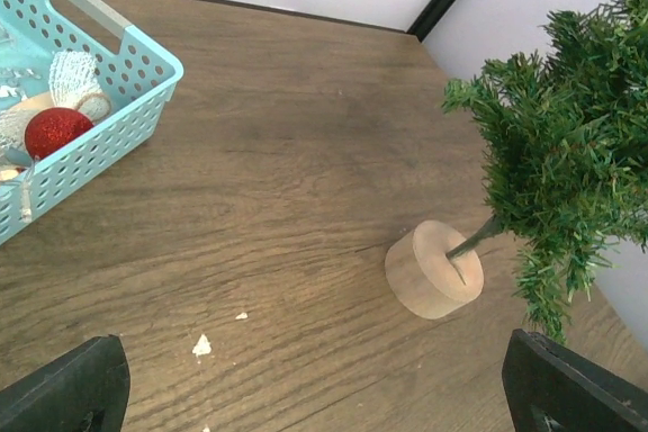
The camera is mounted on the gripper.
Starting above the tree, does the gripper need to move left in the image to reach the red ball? yes
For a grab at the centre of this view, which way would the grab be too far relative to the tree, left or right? left
